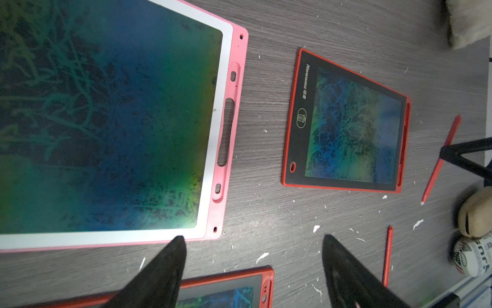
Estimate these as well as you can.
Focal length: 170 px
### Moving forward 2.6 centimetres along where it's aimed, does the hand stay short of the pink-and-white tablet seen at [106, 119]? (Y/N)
Y

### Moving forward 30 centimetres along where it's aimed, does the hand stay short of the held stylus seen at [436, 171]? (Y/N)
N

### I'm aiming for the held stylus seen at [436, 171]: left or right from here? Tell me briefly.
Right, I think.

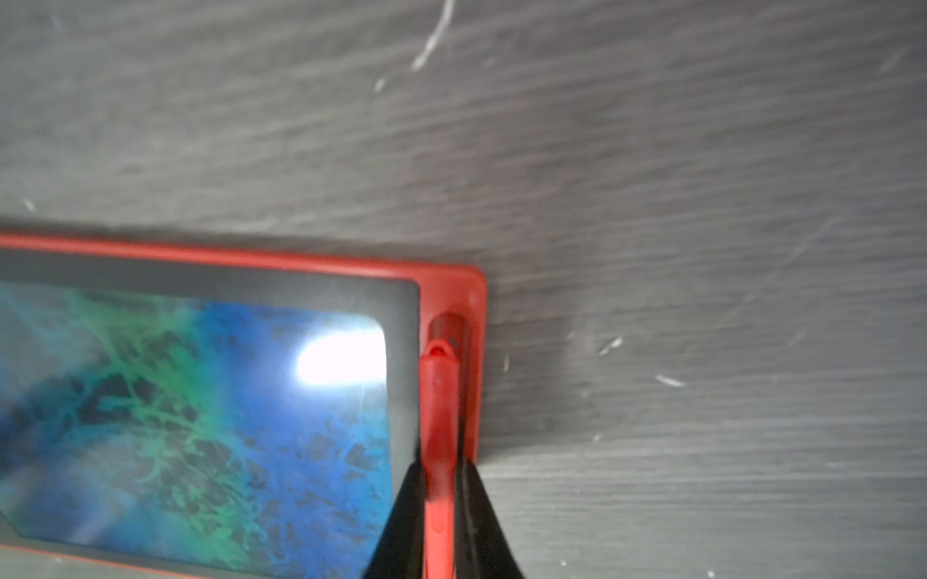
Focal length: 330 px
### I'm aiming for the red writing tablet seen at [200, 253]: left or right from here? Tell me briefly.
Left, I think.

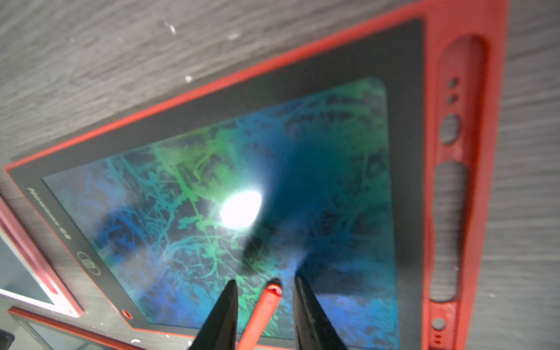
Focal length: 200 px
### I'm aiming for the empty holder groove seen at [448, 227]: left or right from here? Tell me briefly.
Right, I think.

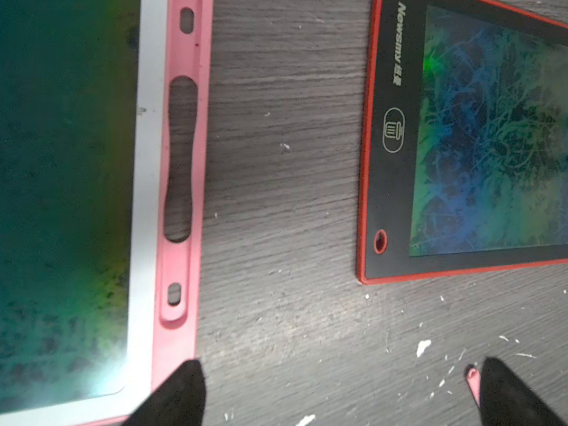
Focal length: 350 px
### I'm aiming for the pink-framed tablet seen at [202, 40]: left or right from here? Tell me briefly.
Left, I think.

